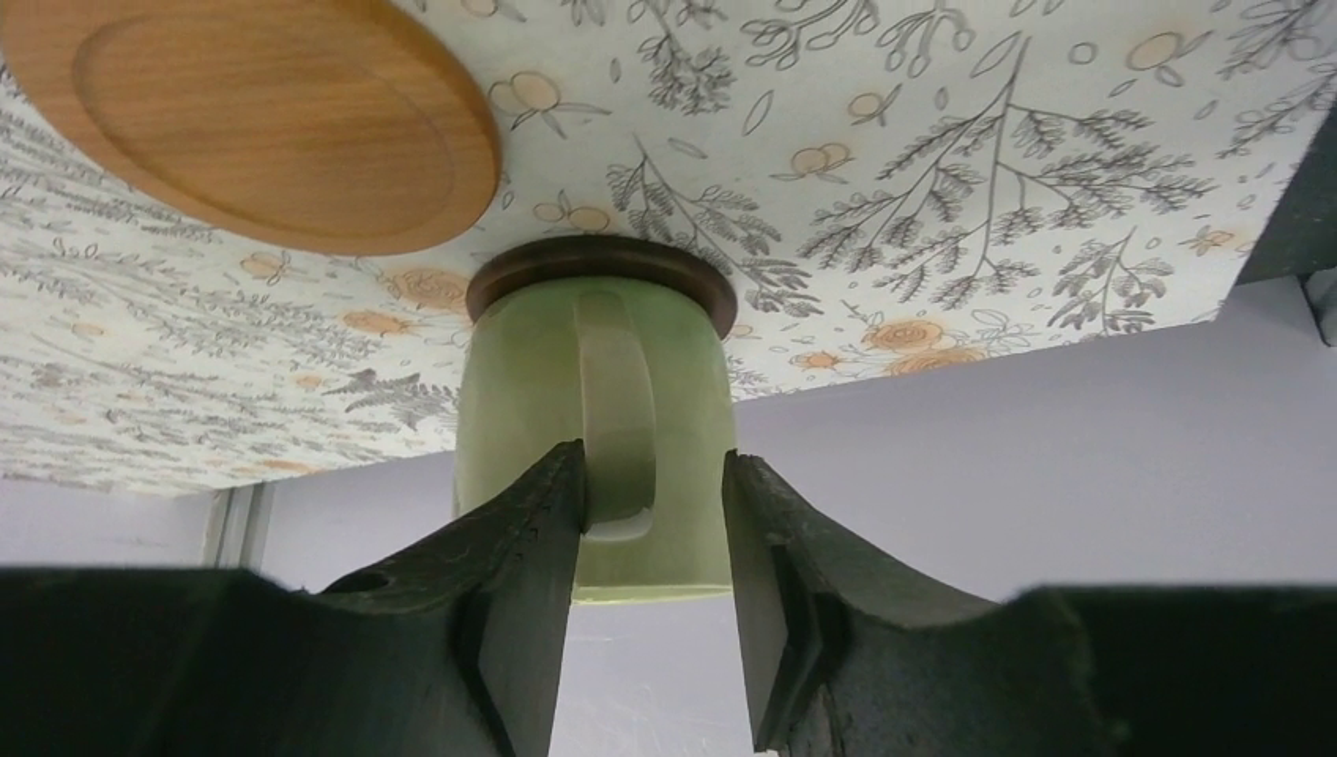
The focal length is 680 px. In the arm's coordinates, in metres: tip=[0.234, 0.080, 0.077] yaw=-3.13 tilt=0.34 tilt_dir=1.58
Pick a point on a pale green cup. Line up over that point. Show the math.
Pale green cup: at (596, 355)
Where the gripper would land: (661, 470)
Gap right in the picture ≈ -0.016 m
Gap up in the picture ≈ -0.005 m (as if seen from straight overhead; perspective puts the point's pixel above the landing spot)
Picture right, in the arm's axes = (cos(yaw), sin(yaw)) = (cos(-3.13), sin(-3.13)) = (-1.000, -0.012)
Picture up, in the arm's axes = (-sin(yaw), cos(yaw)) = (0.012, -1.000)
Move = gap right × picture right + gap up × picture up = -0.016 × (-1.000, -0.012) + (-0.005) × (0.012, -1.000) = (0.016, 0.005) m
Target = tip + move = (0.234, 0.080) + (0.016, 0.005) = (0.250, 0.085) m
Length of the move = √(0.016² + 0.005²) = 0.017 m
Already lined up (within 0.02 m)? 0.017 < 0.02, so yes
